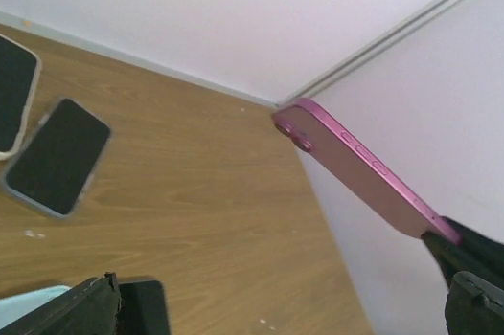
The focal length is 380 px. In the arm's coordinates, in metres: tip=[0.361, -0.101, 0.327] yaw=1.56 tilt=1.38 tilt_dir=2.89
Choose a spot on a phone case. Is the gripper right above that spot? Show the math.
Phone case: at (31, 202)
Where the gripper would land: below the image
Error right in the image: about -0.011 m
Error up in the image: about 0.192 m
Image right, in the arm's axes = (cos(yaw), sin(yaw)) = (cos(1.56), sin(1.56)) = (0.011, 1.000)
Image up, in the arm's axes = (-sin(yaw), cos(yaw)) = (-1.000, 0.011)
Move = error right * image right + error up * image up = -0.011 * (0.011, 1.000) + 0.192 * (-1.000, 0.011) = (-0.192, -0.009) m
Goal = tip + move = (0.361, -0.101) + (-0.192, -0.009) = (0.169, -0.110) m
Distance to move = sqrt((-0.192)^2 + (-0.009)^2) = 0.192 m
Lined up (within 0.02 m)? 0.192 >= 0.02, so no
